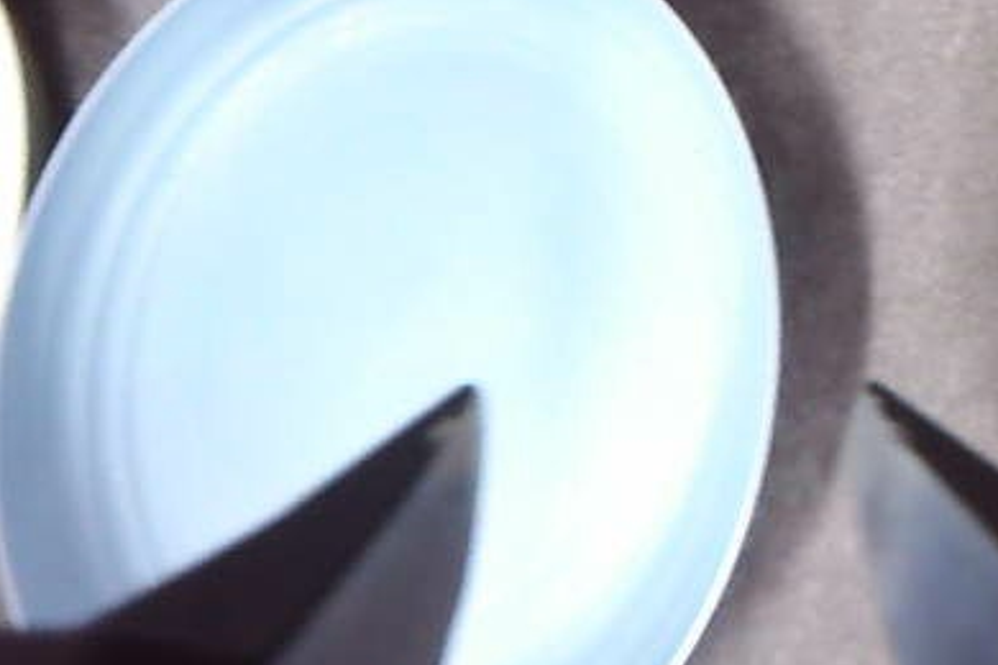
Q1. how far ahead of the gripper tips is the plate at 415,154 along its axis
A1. 152 millimeters

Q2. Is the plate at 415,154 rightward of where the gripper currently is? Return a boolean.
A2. False

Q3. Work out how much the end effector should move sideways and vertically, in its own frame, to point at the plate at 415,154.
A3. Left: 63 millimeters, then down: 22 millimeters

